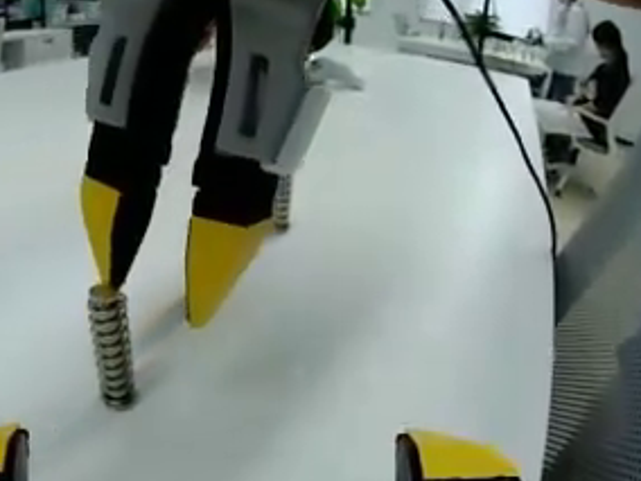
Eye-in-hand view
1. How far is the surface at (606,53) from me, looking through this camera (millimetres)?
Approx. 3246 mm
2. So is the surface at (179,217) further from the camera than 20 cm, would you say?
Yes
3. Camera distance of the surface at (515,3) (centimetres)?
Approx. 369.6 cm
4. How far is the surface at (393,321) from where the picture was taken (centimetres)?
Approx. 26.8 cm
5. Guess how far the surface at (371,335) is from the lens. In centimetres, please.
Approx. 25.6 cm
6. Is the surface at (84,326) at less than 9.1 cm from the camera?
No
